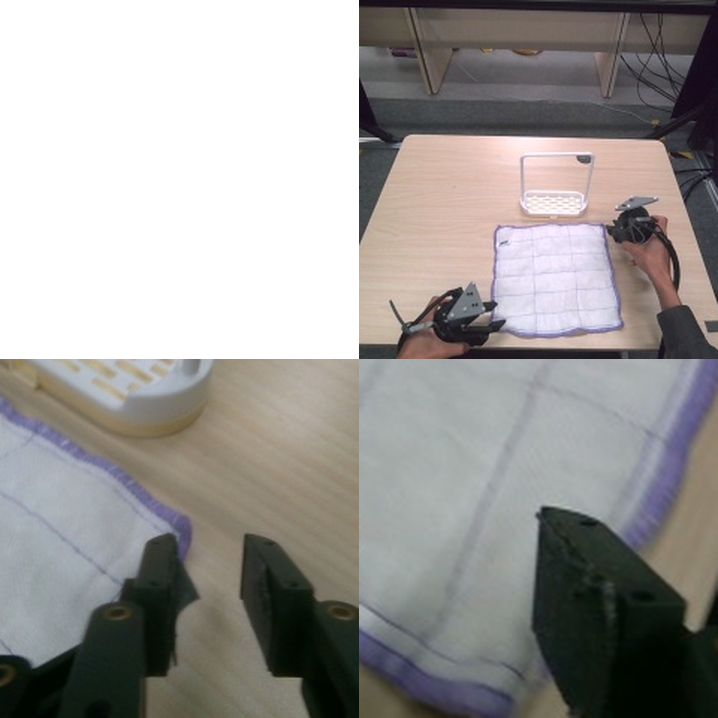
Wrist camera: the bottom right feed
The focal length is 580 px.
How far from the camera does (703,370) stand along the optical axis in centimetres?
18.4

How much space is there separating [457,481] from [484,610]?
0.114 feet

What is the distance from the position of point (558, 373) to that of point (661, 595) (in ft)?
0.36

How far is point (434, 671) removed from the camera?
12.2 cm

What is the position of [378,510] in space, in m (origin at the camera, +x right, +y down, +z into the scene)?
(-0.039, -0.007, 0.136)

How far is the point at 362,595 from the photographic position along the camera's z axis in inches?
4.92

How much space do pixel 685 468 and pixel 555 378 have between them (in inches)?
1.69

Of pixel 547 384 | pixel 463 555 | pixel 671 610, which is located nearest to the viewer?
pixel 671 610

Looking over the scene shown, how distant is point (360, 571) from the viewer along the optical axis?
12.7 cm

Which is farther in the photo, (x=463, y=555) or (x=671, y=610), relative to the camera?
(x=463, y=555)

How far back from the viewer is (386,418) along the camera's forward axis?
149 millimetres

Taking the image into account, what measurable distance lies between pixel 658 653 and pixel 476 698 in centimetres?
5.6

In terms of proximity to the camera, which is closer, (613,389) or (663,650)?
(663,650)

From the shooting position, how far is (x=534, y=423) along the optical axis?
160 mm

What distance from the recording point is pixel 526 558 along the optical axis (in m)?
0.14

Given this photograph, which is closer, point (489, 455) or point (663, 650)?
point (663, 650)

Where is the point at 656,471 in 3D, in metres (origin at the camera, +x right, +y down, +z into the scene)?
(0.029, -0.018, 0.162)

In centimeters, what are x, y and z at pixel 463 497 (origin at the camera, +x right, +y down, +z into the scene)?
(-1.9, -1.0, 14.3)

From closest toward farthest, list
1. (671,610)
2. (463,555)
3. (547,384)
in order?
(671,610) → (463,555) → (547,384)

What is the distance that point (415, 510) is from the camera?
0.14m

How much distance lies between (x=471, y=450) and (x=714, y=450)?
0.07 metres

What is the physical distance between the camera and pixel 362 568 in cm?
12.8

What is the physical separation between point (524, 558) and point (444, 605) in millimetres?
23
